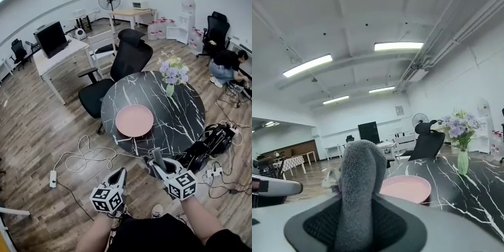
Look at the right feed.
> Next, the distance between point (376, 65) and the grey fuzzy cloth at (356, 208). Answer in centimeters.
446.2
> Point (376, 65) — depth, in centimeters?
382.2
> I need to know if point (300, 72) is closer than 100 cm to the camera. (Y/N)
N
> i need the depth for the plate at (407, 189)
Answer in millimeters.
441
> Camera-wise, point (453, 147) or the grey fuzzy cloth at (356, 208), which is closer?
grey fuzzy cloth at (356, 208)
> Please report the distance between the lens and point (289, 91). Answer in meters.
3.278
